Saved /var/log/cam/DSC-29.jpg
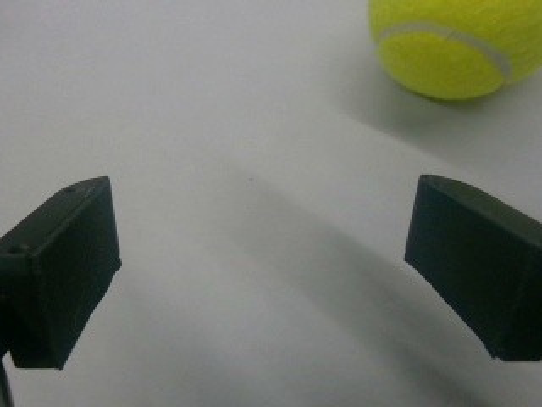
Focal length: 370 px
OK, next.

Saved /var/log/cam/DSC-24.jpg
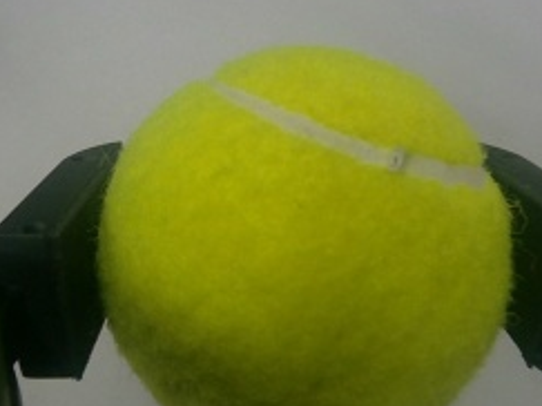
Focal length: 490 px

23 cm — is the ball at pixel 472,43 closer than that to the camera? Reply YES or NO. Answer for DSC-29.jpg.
YES.
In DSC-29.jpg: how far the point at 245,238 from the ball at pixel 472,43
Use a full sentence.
The ball at pixel 472,43 lies at a distance from the point at 245,238 of about 9.8 cm.
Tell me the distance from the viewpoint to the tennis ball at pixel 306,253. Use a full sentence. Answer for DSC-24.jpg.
The tennis ball at pixel 306,253 is at a depth of 6.3 cm.
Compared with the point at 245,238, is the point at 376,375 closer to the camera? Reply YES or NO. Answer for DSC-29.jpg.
YES.
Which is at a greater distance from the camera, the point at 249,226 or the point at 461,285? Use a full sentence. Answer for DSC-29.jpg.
Of the point at 249,226 and the point at 461,285, the camera is farther from the point at 249,226.
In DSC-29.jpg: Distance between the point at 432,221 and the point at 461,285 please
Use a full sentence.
The distance from the point at 432,221 to the point at 461,285 is 1.6 cm.
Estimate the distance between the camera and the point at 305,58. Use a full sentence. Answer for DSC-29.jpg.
The camera depth at the point at 305,58 is 18.2 cm.
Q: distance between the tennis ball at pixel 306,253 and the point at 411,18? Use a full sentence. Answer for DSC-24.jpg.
The tennis ball at pixel 306,253 and the point at 411,18 are 18.7 cm apart.
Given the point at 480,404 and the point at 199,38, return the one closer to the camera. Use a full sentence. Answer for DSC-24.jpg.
Between the point at 480,404 and the point at 199,38, the one more in the foreground is the point at 480,404.
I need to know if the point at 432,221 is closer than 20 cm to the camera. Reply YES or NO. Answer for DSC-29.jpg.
YES.
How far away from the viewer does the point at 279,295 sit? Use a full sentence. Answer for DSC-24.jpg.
From the lens, the point at 279,295 is about 6.3 cm away.
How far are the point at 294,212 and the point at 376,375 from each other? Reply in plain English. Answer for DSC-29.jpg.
Straight-line distance, the point at 294,212 to the point at 376,375: 6.3 cm.
